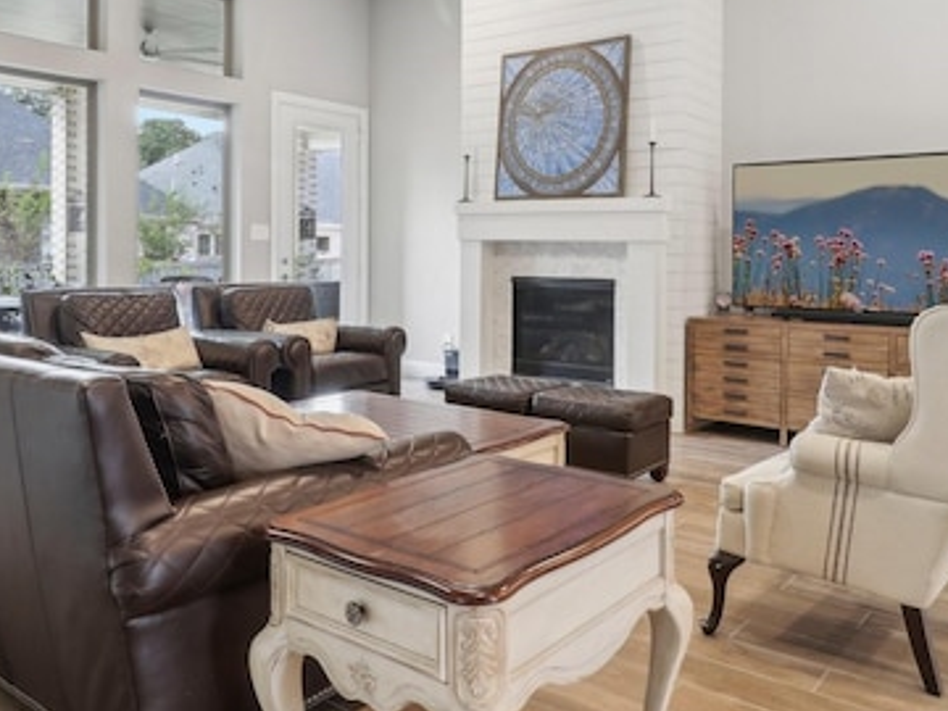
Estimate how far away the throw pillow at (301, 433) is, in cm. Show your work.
Edge pixels: (202, 386), (388, 437)
Physical size ~ 42.1 cm
Size in pixels = sqrt((388 - 202)**2 + (437 - 386)**2) = 193 px
Focal length ~ 840 px
Distance = focal length * physical size / size in pixels = 840 * 42.1 / 193 = 183.2 cm
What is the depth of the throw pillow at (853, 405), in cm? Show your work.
Edge pixels: (816, 398), (911, 412)
Physical size ~ 26.9 cm
Size in pixels = sqrt((911 - 816)**2 + (412 - 398)**2) = 96 px
Distance = focal length * physical size / size in pixels = 840 * 26.9 / 96 = 235.4 cm
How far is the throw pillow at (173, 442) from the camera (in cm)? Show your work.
Edge pixels: (159, 372), (204, 492)
Physical size ~ 26.6 cm
Size in pixels = sqrt((204 - 159)**2 + (492 - 372)**2) = 128 px
Distance = focal length * physical size / size in pixels = 840 * 26.6 / 128 = 174.6 cm
